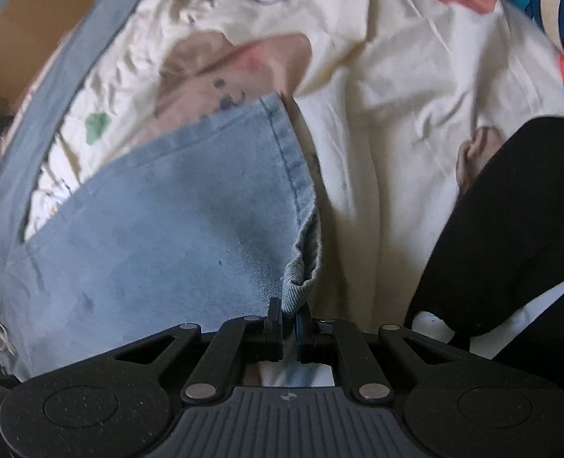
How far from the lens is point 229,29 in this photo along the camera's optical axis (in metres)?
0.25

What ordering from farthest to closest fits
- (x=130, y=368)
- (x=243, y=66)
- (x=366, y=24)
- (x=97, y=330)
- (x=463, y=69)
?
(x=97, y=330) → (x=243, y=66) → (x=366, y=24) → (x=463, y=69) → (x=130, y=368)

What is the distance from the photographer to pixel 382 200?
20.7 cm

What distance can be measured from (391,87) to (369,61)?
0.091 feet

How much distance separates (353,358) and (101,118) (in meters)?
0.41

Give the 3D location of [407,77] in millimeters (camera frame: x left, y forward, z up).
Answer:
(-96, 195, 118)

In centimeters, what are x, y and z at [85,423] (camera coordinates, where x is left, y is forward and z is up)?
(3.9, 3.9, -3.7)

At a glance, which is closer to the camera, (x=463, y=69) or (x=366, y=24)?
(x=463, y=69)

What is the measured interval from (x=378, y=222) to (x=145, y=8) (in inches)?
17.29

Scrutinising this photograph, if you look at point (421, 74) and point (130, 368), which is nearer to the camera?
point (130, 368)

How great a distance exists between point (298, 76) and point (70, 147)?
0.36m

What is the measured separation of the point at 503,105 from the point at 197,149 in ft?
0.84

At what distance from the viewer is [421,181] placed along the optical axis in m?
0.20

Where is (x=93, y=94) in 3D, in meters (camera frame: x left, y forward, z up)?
(0.280, 0.342, 0.200)

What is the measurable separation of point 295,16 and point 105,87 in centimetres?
28.1

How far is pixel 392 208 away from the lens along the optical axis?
20.5 centimetres

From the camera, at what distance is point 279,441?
43mm

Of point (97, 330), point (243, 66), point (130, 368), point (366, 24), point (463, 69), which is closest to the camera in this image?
point (130, 368)

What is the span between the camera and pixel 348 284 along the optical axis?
20.4 cm

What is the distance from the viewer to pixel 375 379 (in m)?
0.06

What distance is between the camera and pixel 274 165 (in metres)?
0.23

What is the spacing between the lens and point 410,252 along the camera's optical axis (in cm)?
19.8
